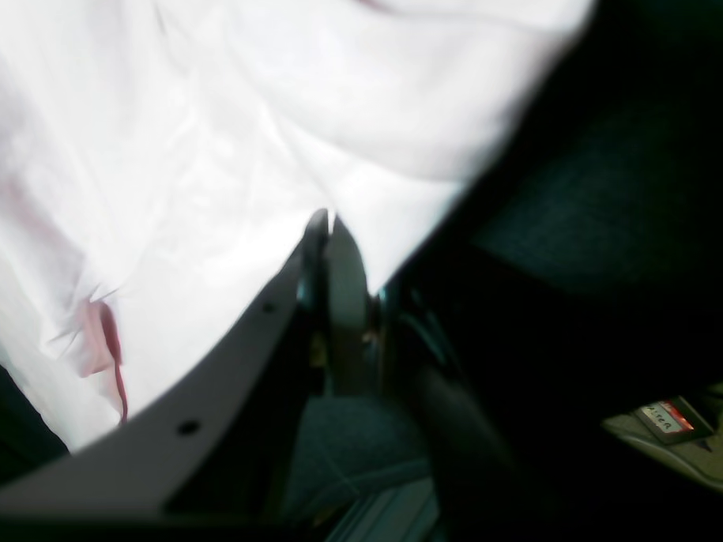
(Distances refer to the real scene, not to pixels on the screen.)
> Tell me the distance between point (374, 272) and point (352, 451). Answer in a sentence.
The distance separating point (374, 272) and point (352, 451) is roughly 0.092 metres.
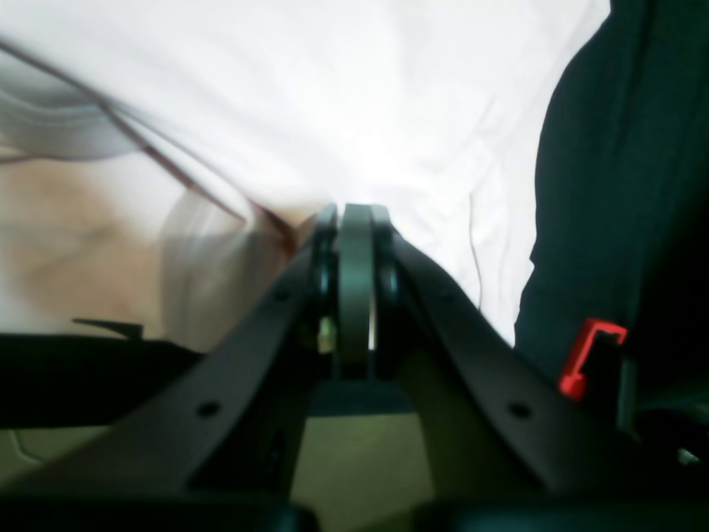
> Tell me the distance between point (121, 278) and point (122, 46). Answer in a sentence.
The distance separating point (121, 278) and point (122, 46) is roughly 0.078 metres.
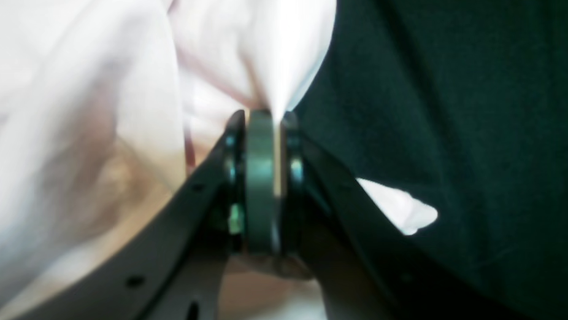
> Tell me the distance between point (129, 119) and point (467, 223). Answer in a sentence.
The distance separating point (129, 119) and point (467, 223) is roughly 0.166 metres.
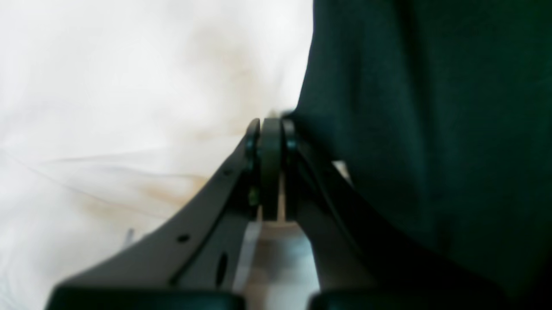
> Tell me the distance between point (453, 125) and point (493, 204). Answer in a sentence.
The distance separating point (453, 125) and point (493, 204) is roughly 0.062 metres.
